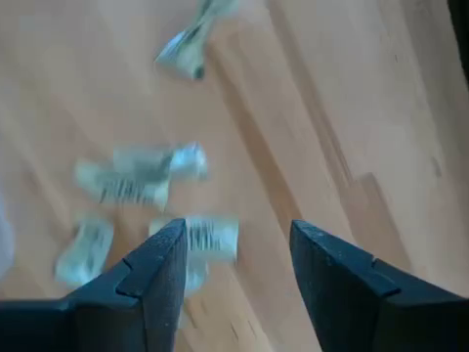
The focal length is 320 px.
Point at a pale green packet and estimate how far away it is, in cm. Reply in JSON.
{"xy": [82, 259], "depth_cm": 21.8}
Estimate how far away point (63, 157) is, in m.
0.21
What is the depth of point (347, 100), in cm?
19.8
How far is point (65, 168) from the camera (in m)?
0.21
